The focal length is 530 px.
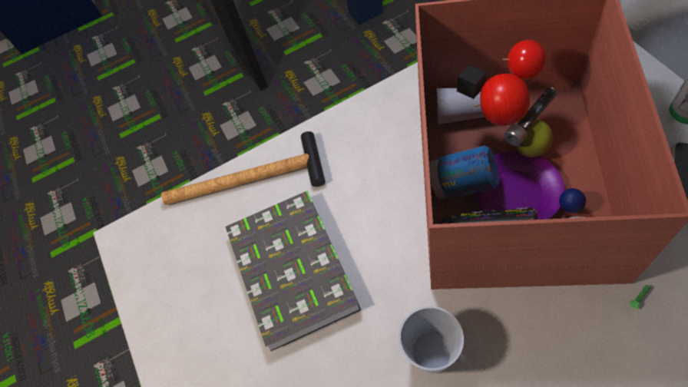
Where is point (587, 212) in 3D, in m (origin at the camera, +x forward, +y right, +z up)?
(0.867, 0.395, -0.031)

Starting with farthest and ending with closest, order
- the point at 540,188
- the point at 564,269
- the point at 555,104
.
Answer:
the point at 555,104
the point at 540,188
the point at 564,269

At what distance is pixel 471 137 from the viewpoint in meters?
0.972

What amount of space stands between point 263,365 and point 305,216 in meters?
0.250

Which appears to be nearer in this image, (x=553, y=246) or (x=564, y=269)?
(x=553, y=246)

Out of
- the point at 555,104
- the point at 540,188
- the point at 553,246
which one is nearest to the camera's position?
the point at 553,246

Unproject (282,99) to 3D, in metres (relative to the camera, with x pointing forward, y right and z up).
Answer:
(2.240, -0.256, 0.395)

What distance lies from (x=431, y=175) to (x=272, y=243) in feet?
0.939

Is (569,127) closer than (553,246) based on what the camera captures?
No

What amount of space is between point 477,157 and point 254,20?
1.945 m

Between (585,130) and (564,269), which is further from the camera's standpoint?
(585,130)

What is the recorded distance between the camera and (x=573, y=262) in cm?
74.0

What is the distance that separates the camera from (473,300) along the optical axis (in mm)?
825

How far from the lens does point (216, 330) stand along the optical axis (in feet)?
2.831

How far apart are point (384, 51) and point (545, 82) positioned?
136.5 centimetres

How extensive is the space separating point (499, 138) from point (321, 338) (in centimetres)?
47.1

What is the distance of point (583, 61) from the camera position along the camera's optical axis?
950 millimetres

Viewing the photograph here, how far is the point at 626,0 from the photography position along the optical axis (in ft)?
3.653

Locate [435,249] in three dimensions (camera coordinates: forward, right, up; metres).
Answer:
(0.712, 0.122, -0.075)

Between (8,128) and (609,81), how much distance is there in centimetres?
247.4

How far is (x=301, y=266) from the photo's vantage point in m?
0.863

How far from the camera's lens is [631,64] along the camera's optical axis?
0.752 metres

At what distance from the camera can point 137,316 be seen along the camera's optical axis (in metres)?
0.896
